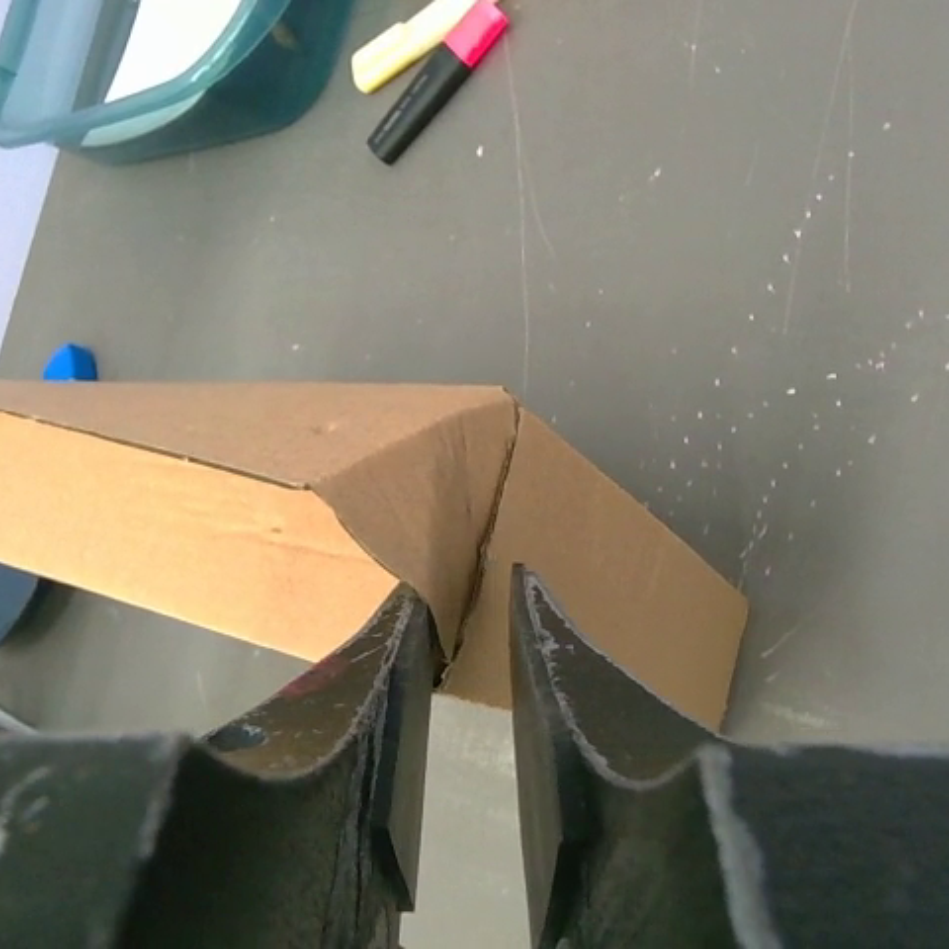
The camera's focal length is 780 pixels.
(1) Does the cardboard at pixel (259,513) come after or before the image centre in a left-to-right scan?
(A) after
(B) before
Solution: (B)
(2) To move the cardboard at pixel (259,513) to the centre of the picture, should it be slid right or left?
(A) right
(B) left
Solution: (A)
